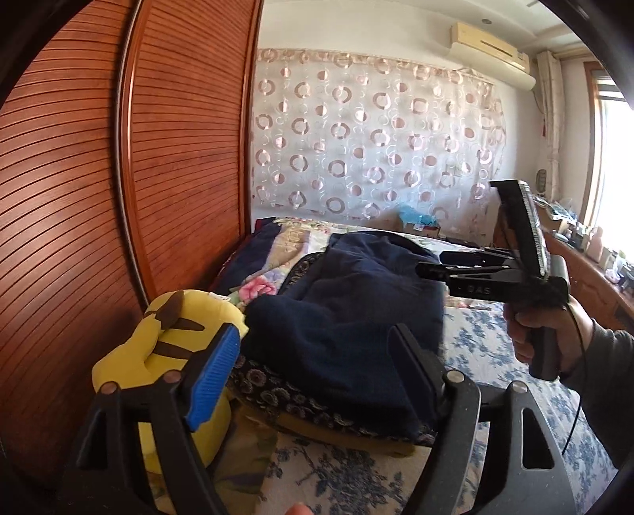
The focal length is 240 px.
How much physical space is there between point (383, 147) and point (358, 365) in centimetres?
193.0

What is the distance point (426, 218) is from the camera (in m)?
1.838

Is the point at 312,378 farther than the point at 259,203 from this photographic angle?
No

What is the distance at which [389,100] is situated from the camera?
1536mm

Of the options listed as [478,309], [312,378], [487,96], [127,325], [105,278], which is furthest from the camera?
[487,96]

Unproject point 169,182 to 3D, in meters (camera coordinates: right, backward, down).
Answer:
(-0.388, -0.539, -0.215)

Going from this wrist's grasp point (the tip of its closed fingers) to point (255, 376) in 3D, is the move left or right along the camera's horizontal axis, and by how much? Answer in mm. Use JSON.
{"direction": "left", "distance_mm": 44}

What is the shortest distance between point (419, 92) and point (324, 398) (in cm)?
212.8

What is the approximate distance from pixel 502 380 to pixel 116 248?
72.6cm

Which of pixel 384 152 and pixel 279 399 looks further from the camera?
pixel 384 152

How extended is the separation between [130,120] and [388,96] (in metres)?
1.827

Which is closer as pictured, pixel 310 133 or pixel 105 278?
pixel 105 278

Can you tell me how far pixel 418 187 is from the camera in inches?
72.25

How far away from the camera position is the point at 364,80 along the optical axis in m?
1.486

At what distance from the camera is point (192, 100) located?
1.733 ft

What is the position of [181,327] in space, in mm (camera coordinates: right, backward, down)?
(-220, -348, 105)

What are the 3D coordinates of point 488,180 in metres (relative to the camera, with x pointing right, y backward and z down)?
(1.510, -1.648, -0.719)

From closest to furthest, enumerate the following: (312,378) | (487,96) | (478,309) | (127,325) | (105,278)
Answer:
(312,378), (478,309), (105,278), (127,325), (487,96)

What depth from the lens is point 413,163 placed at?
175.1cm

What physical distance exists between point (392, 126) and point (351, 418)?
6.559 feet

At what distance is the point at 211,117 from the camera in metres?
0.660

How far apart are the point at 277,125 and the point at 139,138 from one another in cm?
158.2

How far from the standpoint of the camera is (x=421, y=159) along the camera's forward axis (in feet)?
5.656

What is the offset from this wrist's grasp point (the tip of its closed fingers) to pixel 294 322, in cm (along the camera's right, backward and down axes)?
(-1.4, -3.4, 0.6)

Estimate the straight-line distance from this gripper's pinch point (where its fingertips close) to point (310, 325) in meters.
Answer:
0.041

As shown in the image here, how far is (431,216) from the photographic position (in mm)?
1891

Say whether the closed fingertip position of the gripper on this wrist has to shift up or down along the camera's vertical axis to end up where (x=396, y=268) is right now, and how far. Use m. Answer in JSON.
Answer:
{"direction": "up", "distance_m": 0.028}
